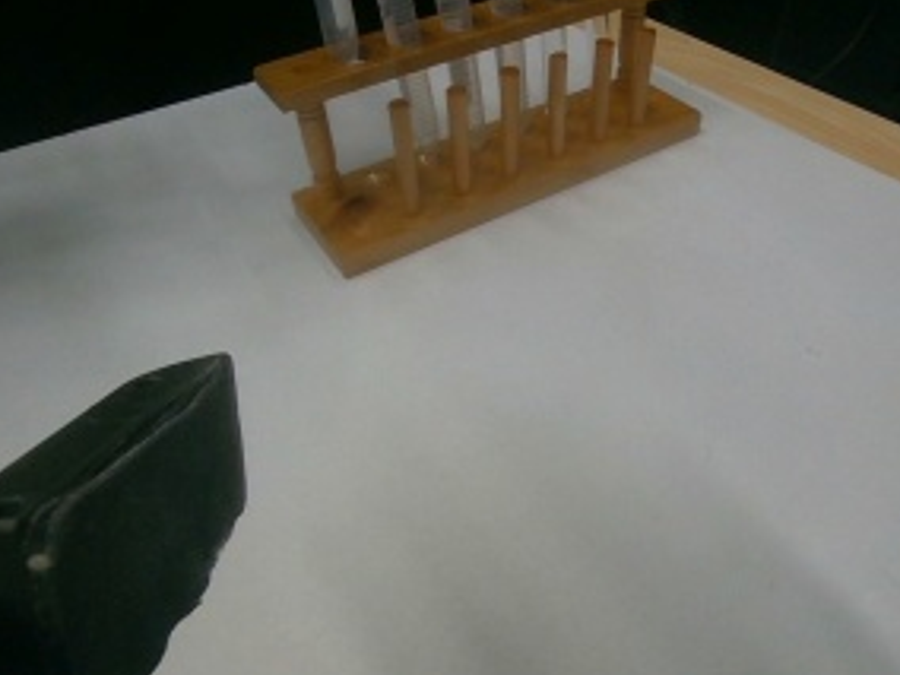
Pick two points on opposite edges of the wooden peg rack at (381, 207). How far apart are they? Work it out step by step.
True size ≈ 19.8 cm
Edge pixels: (310, 169), (646, 65)
Size in pixels = √((646 - 310)² + (169 - 65)²) = 352 px
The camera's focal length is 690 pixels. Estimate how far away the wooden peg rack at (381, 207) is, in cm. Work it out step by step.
Depth = focal length · true size / size in pixels = 690 · 19.8 / 352 = 38.8 cm
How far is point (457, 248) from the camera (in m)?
0.36
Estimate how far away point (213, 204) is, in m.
0.39
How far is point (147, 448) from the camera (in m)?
0.07
